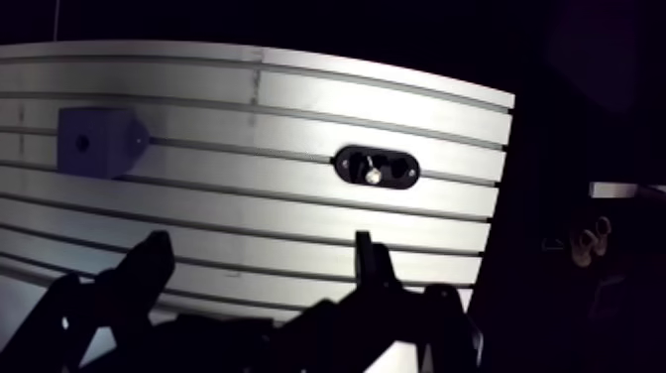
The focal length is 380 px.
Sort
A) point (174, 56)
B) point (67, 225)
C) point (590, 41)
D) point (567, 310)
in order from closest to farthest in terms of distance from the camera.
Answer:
point (174, 56) → point (67, 225) → point (590, 41) → point (567, 310)

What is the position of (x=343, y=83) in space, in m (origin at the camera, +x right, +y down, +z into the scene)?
(0.017, -0.132, 0.430)

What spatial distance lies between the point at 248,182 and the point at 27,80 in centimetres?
35.9

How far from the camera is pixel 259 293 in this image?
0.482m

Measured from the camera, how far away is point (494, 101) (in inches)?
17.72

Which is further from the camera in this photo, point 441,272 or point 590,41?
point 590,41

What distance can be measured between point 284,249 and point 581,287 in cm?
189.9

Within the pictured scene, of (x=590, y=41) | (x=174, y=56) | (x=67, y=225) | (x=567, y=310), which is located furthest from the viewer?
(x=567, y=310)

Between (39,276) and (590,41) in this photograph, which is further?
(590,41)

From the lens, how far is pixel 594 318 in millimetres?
1739

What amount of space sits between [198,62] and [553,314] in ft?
6.602

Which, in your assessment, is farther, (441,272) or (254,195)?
(441,272)

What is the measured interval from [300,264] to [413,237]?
149 millimetres

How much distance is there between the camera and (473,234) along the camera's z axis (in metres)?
0.489

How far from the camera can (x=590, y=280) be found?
1.666 meters

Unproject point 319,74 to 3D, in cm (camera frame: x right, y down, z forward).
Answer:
(-1.1, -14.3, 43.2)

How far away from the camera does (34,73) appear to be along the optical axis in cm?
38.5

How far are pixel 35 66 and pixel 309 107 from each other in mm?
392

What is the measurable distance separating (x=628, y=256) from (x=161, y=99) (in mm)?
2337

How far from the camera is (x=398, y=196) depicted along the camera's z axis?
0.468 m

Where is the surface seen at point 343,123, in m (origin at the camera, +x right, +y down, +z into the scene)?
(0.017, -0.086, 0.444)

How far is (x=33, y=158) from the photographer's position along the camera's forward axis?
41.2cm

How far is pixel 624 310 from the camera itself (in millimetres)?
1764
